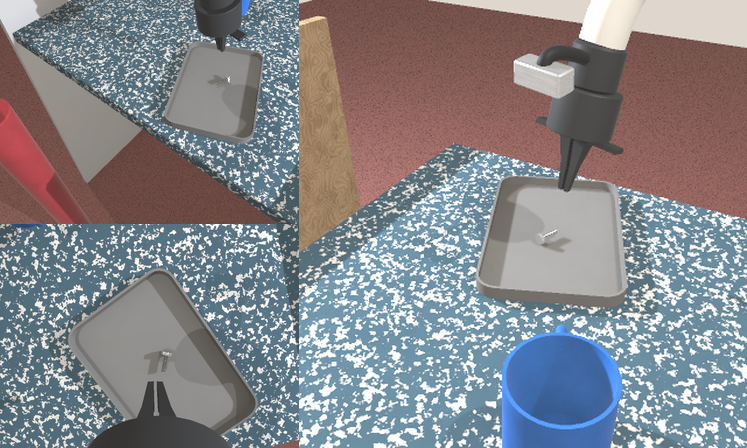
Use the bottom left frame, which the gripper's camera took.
| the tray at pixel <137, 358> distance from lens (mm) | 221 |
| est. distance the bolt at pixel <165, 359> to the tray at pixel <137, 358> (mm) | 41 |
| the spot at pixel <108, 380> distance from the spot at pixel <87, 359> (mm) | 43 |
| sensor-to-spot at pixel <177, 351> distance (mm) | 221 |
| the spot at pixel <115, 232> z-depth (mm) | 209 |
| the bolt at pixel <165, 359> z distance from camera (mm) | 212 |
